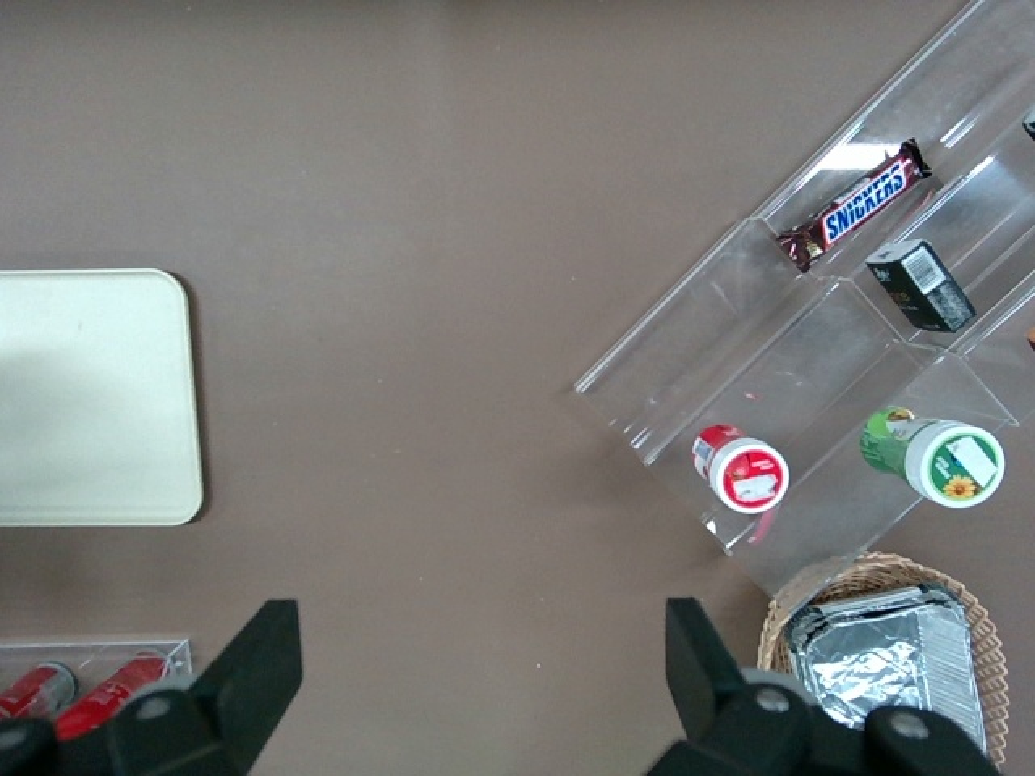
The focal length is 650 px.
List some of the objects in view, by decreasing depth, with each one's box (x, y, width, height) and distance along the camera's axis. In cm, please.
- chocolate bar: [778, 139, 152, 133], 52.6 cm
- black box: [865, 239, 112, 94], 46.7 cm
- red and white container: [692, 425, 97, 89], 42.1 cm

